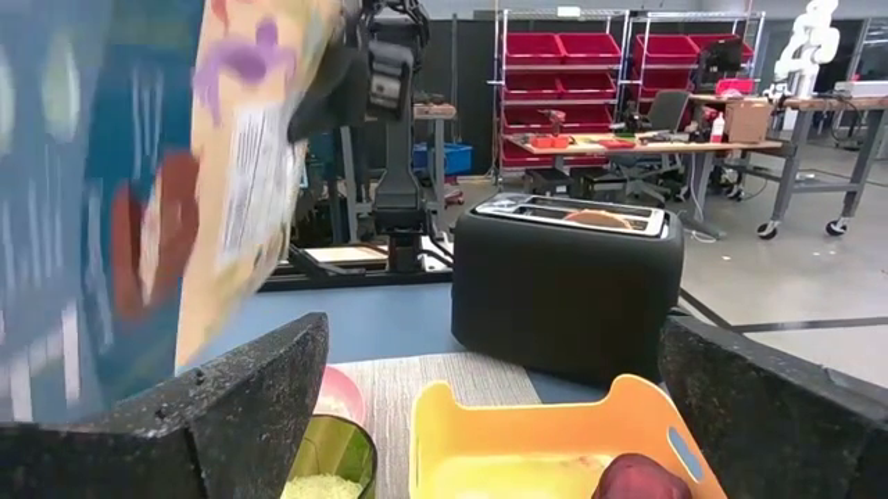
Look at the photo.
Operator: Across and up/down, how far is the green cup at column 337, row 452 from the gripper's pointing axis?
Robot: 8.0 centimeters left / 16.7 centimeters down
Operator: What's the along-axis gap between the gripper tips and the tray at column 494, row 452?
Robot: 20.2 centimeters
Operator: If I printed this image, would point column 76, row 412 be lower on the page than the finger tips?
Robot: Yes
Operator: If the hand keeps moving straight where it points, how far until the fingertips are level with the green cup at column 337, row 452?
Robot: 12.8 centimeters
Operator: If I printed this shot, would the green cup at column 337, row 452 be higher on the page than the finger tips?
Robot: No
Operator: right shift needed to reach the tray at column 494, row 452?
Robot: Yes
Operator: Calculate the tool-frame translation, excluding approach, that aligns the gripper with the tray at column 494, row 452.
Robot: 3.1 centimeters right / 24.0 centimeters down
